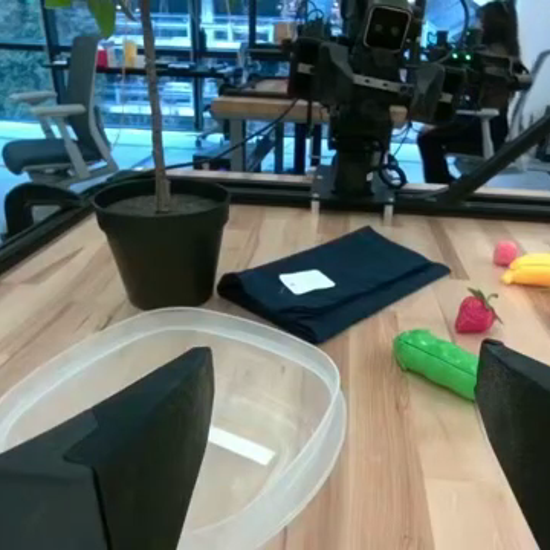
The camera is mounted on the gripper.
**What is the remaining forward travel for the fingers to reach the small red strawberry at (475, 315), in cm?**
30.0 centimeters along the approach axis.

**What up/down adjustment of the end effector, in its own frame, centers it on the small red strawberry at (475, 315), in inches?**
You'd move 4.8 inches down.

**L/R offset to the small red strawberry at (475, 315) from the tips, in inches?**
Looks like 5.8 inches to the right.

